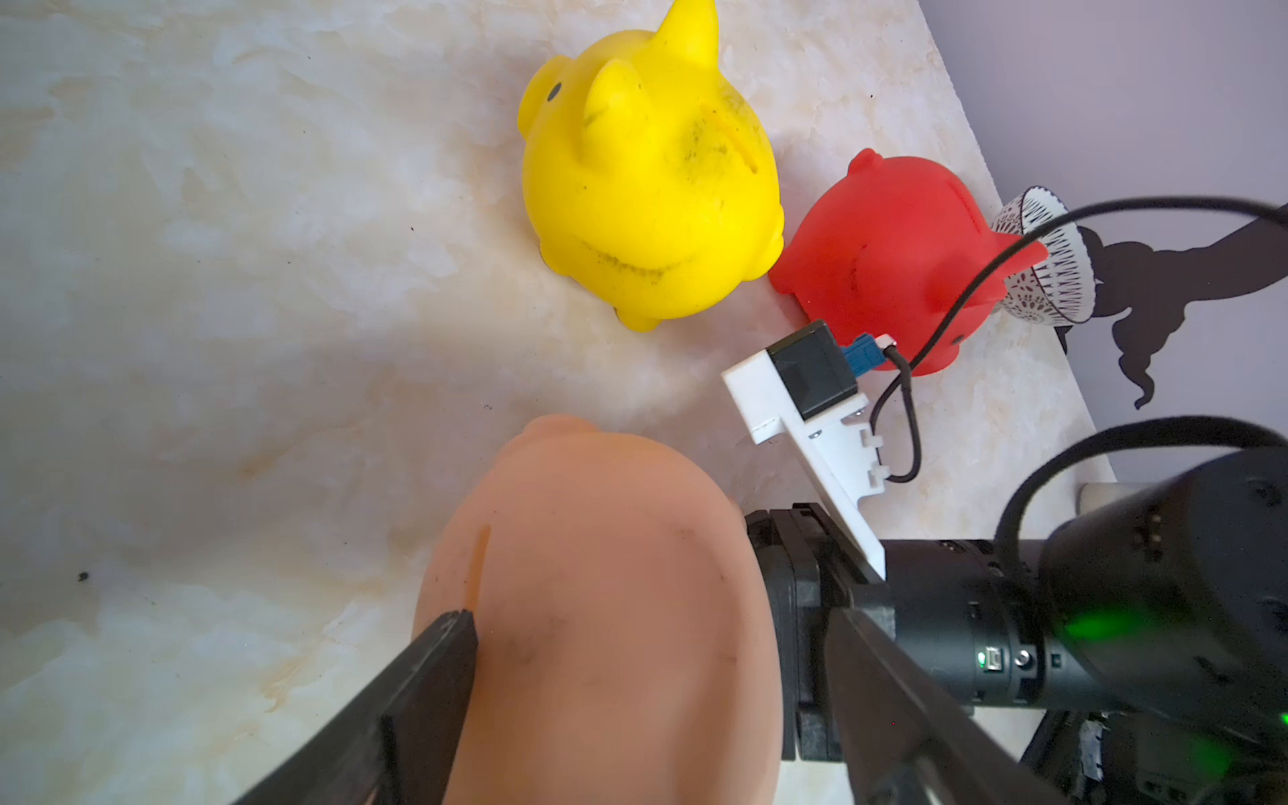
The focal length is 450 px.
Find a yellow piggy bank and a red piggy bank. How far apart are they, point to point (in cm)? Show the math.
Yellow piggy bank: pixel (651, 174), depth ≈ 16.0 cm
Red piggy bank: pixel (892, 244), depth ≈ 23.2 cm
Difference in the image plane ≈ 12.5 cm
Depth difference = 23.2 - 16.0 = 7.2 cm
Distance = √(difference in the image plane² + depth difference²) = √(12.5² + 7.2²) = 14.4 cm
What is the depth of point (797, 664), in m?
0.163
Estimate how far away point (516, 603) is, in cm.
9.4
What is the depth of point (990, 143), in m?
0.520
